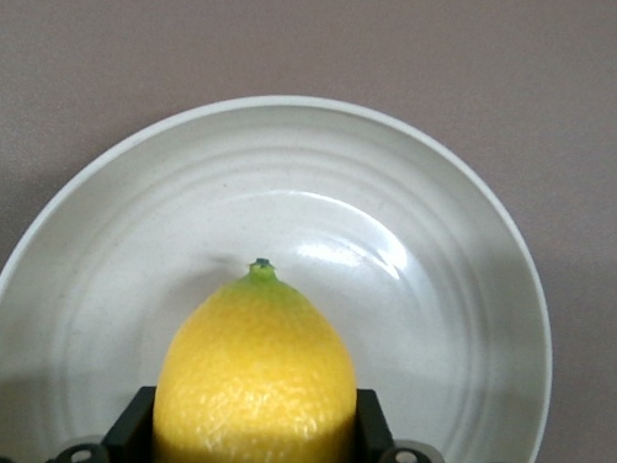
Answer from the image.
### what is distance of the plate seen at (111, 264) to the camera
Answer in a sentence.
The plate seen at (111, 264) has a depth from the camera of 0.155 metres.

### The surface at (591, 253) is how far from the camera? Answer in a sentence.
The z-distance from the camera to the surface at (591, 253) is 0.210 metres.

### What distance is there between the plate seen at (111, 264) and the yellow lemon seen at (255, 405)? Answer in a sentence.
The distance from the plate seen at (111, 264) to the yellow lemon seen at (255, 405) is 0.072 metres.

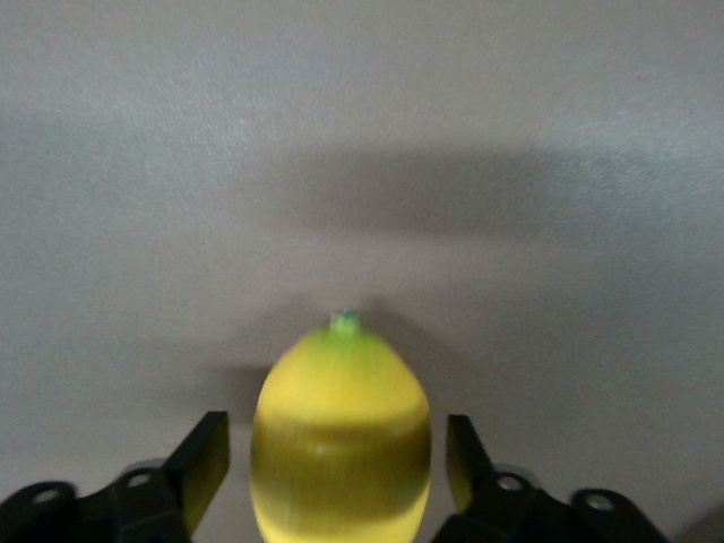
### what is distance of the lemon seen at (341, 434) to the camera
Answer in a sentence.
The lemon seen at (341, 434) has a depth from the camera of 0.127 metres.

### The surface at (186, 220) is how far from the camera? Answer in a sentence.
The z-distance from the camera to the surface at (186, 220) is 0.162 metres.

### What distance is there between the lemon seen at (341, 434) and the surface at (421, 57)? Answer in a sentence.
The distance from the lemon seen at (341, 434) to the surface at (421, 57) is 0.126 metres.

